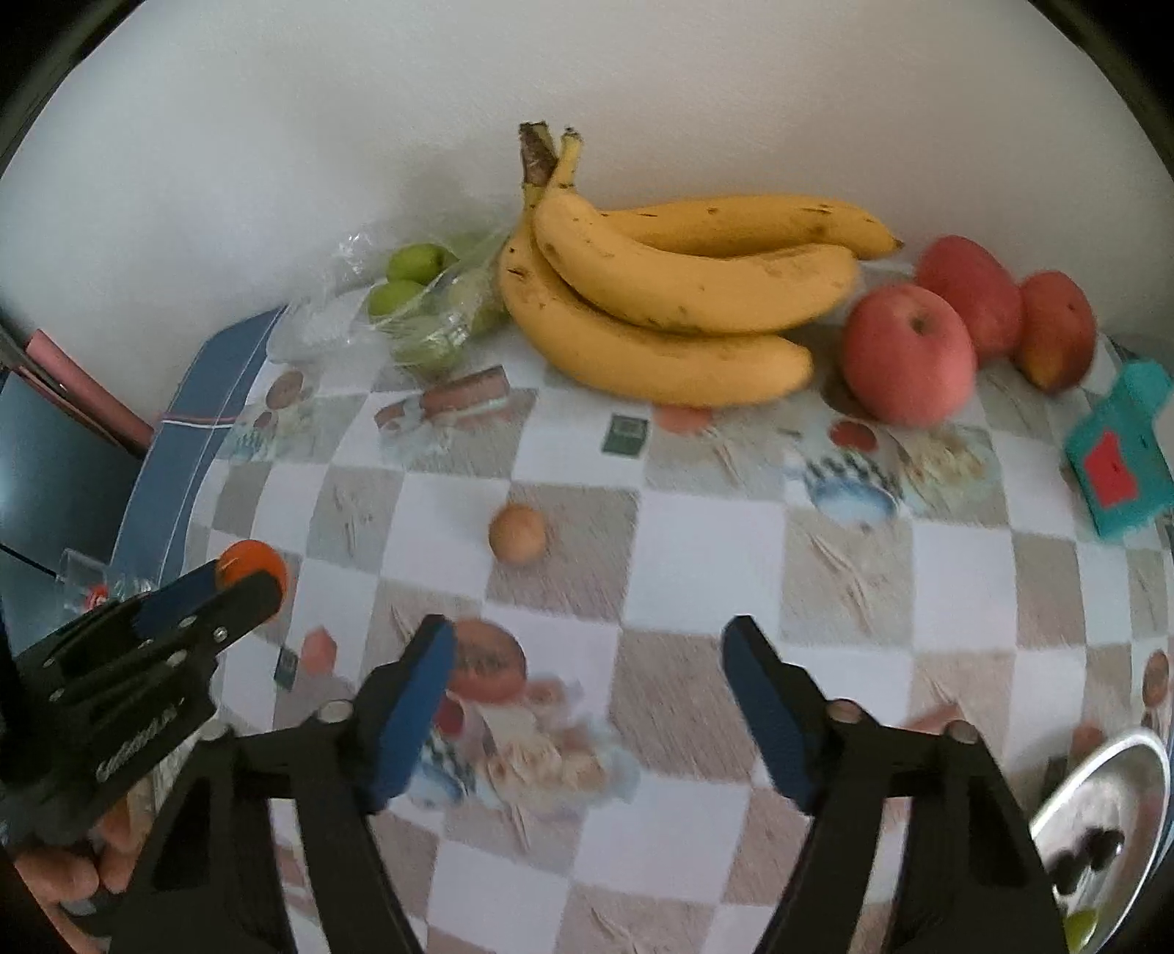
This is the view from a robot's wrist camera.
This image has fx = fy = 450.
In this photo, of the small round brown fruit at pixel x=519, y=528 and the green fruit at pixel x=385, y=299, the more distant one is the green fruit.
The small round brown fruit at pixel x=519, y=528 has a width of 25 millimeters.
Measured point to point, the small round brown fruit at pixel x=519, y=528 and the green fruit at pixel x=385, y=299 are 208 millimeters apart.
